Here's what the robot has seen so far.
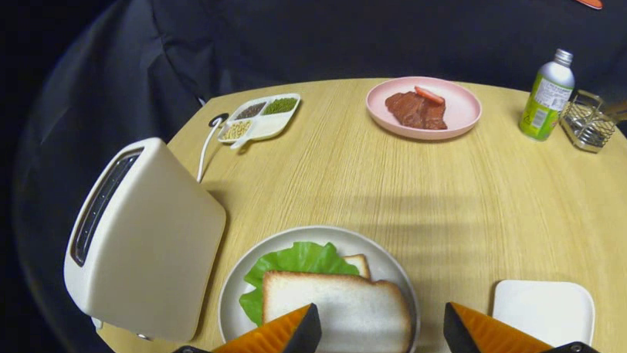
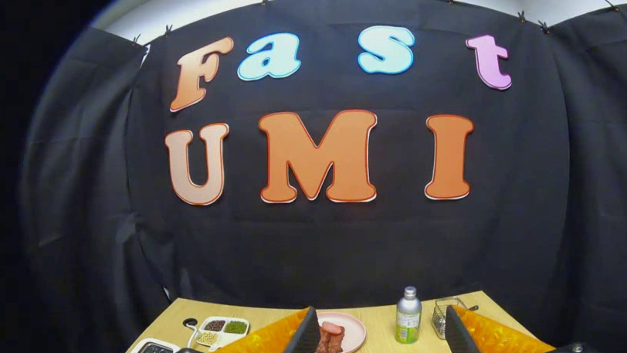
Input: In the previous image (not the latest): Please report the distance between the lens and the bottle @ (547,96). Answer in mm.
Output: 245 millimeters
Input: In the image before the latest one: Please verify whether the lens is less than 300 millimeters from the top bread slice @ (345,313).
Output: yes
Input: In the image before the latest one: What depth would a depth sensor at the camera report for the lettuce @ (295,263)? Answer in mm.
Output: 236 millimeters
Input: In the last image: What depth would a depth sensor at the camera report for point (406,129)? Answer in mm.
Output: 721 millimeters
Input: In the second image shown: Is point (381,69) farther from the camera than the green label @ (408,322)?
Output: yes
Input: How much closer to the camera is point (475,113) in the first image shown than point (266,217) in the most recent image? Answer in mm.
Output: 438 millimeters
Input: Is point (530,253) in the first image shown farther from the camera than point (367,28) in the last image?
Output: no
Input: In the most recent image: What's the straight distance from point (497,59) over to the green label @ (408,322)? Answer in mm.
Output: 1068 millimeters
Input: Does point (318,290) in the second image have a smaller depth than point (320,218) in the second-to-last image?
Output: no
